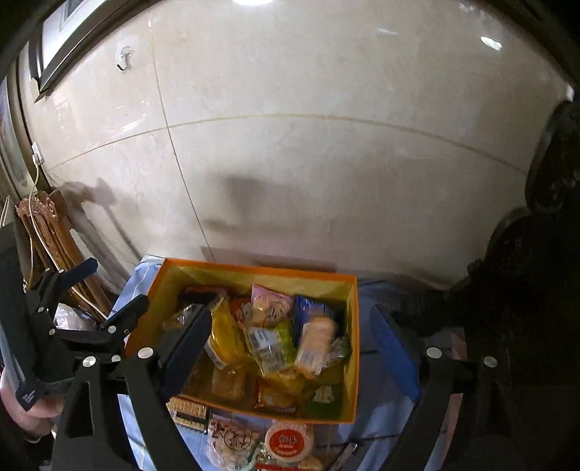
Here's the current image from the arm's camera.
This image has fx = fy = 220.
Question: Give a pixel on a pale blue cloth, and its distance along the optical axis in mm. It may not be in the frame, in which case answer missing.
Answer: (377, 420), 262 mm

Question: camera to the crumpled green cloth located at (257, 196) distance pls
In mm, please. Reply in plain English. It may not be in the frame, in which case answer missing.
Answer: missing

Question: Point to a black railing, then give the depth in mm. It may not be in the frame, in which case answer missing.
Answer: missing

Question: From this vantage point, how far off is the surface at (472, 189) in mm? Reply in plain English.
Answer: The distance between the lens and the surface at (472, 189) is 240 mm.

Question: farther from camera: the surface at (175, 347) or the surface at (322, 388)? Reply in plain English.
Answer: Of the surface at (175, 347) and the surface at (322, 388), the one with the larger depth is the surface at (322, 388).

